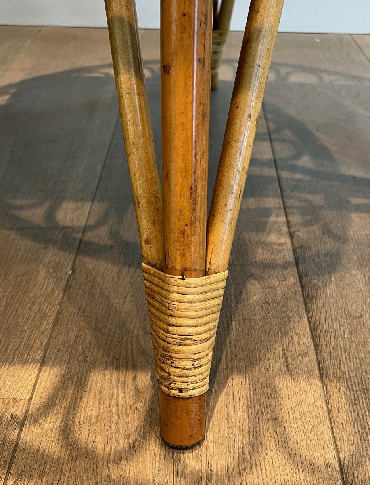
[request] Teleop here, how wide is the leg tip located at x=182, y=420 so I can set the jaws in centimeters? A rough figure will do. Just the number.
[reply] 3
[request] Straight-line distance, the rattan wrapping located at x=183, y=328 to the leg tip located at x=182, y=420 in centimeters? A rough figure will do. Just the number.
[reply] 7
